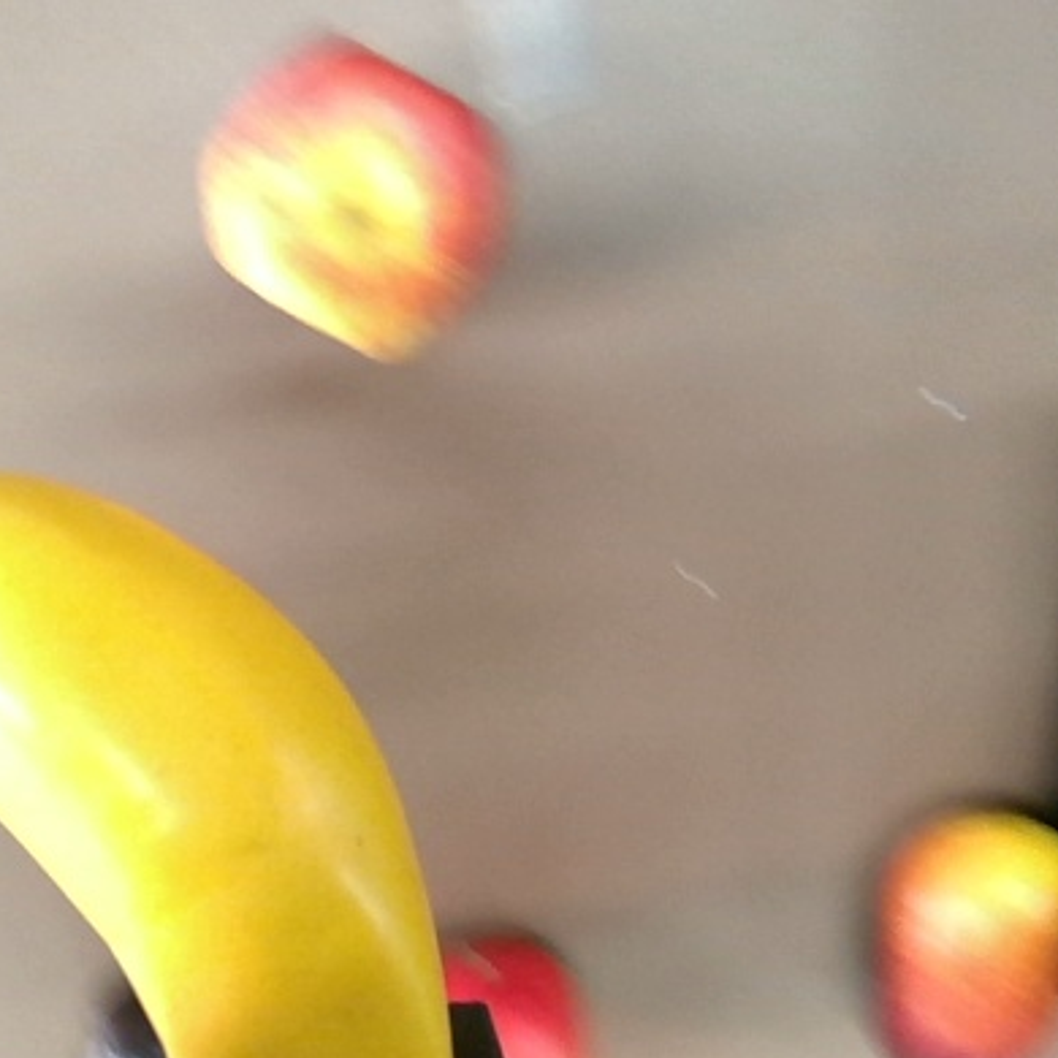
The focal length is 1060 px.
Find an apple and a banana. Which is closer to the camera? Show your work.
Apple: pixel (354, 191), depth ≈ 24.2 cm
Banana: pixel (128, 706), depth ≈ 10.5 cm
Depths: 10.5 < 24.2
Answer: banana
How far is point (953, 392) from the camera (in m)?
0.315
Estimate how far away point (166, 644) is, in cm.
10.8
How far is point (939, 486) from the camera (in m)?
0.329
